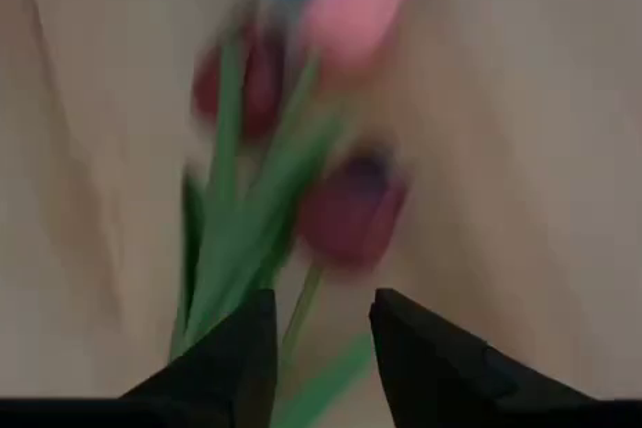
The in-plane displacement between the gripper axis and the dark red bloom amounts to 10 millimeters right and 9 millimeters up.
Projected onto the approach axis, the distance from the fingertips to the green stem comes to 57 millimeters.
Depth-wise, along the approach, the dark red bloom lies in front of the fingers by 43 millimeters.
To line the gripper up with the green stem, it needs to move 3 millimeters left.
